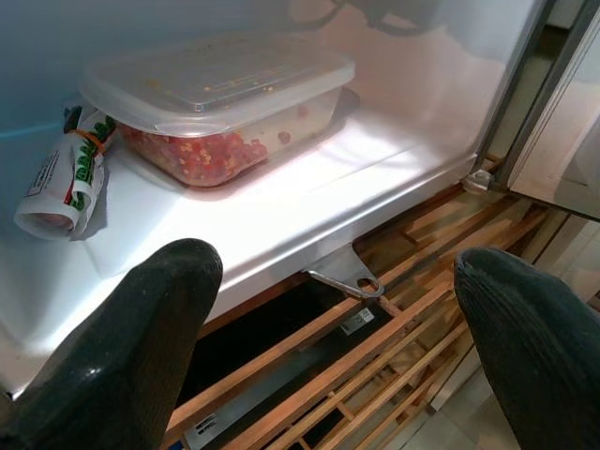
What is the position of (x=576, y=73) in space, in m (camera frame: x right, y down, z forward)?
(0.201, -0.110, 0.275)

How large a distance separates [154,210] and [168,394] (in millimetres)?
186

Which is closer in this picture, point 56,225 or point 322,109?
point 56,225

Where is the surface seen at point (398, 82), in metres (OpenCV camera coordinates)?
(0.098, -0.143, 0.382)

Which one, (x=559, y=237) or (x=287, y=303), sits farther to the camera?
(x=559, y=237)

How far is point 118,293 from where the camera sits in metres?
0.068

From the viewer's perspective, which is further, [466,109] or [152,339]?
[466,109]

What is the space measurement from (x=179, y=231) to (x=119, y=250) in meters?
0.035

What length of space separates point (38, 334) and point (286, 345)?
4.78 inches

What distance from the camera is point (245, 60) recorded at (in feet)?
0.992

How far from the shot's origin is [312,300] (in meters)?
0.261

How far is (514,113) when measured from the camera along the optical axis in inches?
12.64

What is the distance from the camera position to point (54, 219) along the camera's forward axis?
21.0cm

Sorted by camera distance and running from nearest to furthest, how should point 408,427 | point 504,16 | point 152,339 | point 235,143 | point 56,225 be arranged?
point 152,339
point 56,225
point 235,143
point 504,16
point 408,427

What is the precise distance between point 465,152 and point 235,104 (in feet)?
0.716

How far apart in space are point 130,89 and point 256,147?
87 mm

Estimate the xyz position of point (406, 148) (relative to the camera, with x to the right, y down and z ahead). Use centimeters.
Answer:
(9.4, -6.8, 33.9)

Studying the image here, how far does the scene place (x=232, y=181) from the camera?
0.898ft

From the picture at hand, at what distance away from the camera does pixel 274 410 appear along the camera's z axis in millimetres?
198

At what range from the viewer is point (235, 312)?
0.766 feet

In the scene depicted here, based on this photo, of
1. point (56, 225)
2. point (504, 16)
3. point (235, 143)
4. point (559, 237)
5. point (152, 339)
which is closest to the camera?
point (152, 339)

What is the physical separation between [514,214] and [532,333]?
33.2cm

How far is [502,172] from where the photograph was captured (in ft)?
1.118
